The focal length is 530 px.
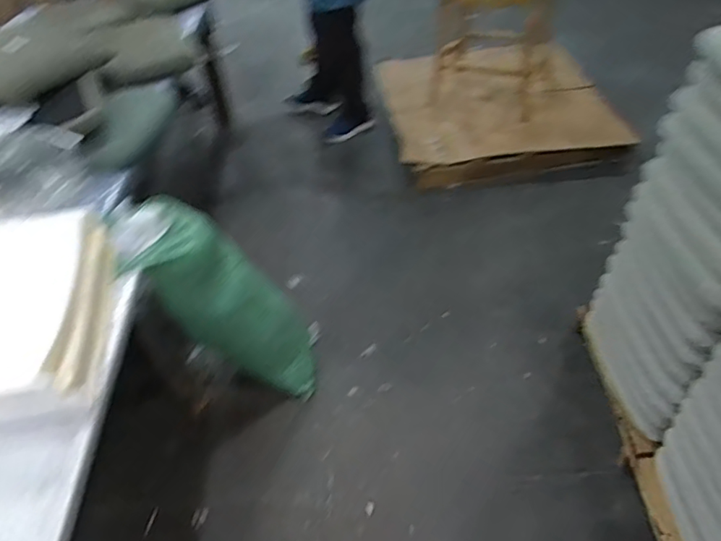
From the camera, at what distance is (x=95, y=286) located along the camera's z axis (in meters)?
1.130

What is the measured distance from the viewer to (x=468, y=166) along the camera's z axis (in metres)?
2.264

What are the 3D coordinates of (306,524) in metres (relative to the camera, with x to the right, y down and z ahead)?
(-0.149, 0.697, 1.440)

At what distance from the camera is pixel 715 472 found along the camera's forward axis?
1.065 m

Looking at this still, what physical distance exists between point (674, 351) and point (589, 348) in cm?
45.3

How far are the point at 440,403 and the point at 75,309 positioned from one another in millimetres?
1035

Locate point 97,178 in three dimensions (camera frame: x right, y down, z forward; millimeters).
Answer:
(-782, -274, 1561)

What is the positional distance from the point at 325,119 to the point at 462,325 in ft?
4.929

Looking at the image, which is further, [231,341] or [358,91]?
[358,91]

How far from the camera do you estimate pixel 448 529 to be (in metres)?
1.408

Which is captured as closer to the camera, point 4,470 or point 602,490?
point 4,470

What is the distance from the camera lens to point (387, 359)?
170.7 centimetres

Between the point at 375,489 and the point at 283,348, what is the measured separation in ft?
1.625

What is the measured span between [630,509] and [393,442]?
629 mm

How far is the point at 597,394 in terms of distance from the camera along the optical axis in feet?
5.157

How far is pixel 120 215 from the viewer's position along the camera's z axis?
1336 millimetres

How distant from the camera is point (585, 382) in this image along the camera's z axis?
160.1 centimetres

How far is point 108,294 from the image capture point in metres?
1.180

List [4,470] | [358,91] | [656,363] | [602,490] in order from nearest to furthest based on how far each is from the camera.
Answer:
[4,470], [656,363], [602,490], [358,91]

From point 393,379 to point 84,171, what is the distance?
1.113m

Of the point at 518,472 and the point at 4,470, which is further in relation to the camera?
the point at 518,472

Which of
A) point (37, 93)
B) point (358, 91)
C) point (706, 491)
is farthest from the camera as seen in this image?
point (358, 91)

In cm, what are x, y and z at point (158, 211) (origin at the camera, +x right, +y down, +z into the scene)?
(-51.0, -14.9, 132.9)
